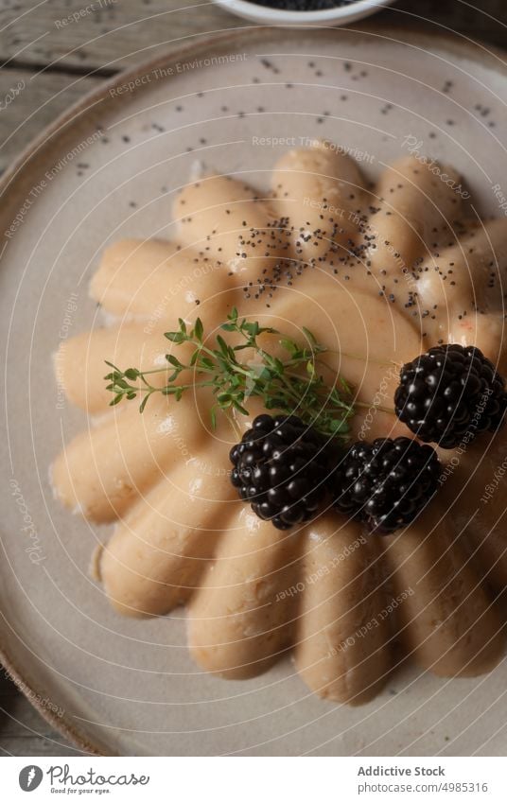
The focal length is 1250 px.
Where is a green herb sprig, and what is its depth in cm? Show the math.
Pixel: (247, 377)
Opposite edges: (107, 362), (351, 391)
Size in the image = sqrt((351 - 107)^2 + (391 - 362)^2) = 246 px
Physical size ≈ 5.7 cm
Depth = focal length * physical size / size in the image = 1250 * 5.7 / 246 = 29.0 cm
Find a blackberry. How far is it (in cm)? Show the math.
Pixel: (281, 469)
Opposite edges: (270, 415), (292, 526)
Size in the image = sqrt((292 - 270)^2 + (526 - 415)^2) = 113 px
Physical size ≈ 2.5 cm
Depth = focal length * physical size / size in the image = 1250 * 2.5 / 113 = 27.7 cm
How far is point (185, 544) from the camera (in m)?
0.306
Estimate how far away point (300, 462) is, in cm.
27.4
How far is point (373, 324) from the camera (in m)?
0.301
